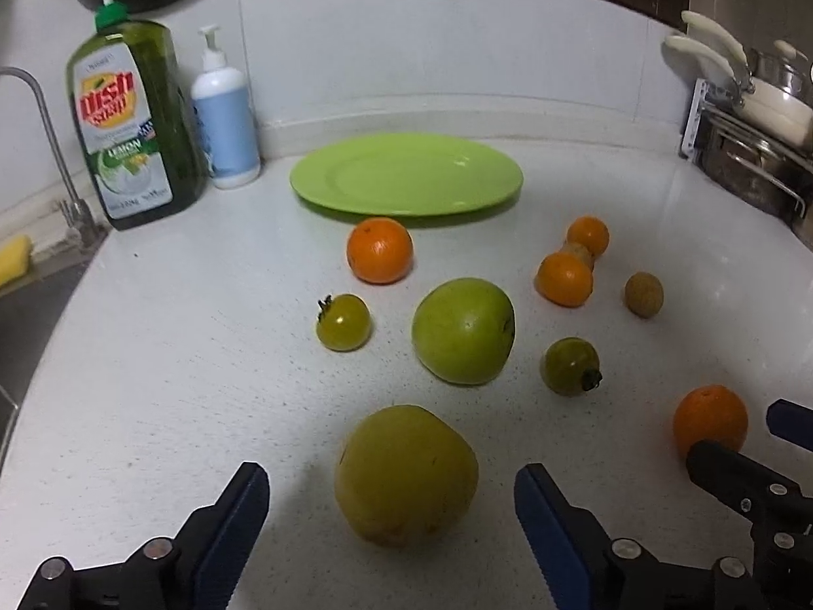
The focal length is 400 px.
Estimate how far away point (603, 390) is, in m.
0.189
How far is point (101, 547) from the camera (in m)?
0.135
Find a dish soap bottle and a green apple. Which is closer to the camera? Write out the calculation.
Dish soap bottle: at (219, 91), depth ≈ 29.9 cm
Green apple: at (463, 330), depth ≈ 16.6 cm
Depths: 16.6 < 29.9
Closer: green apple
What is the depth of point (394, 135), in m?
0.418
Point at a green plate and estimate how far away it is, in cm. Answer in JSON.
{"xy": [379, 173], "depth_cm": 36.7}
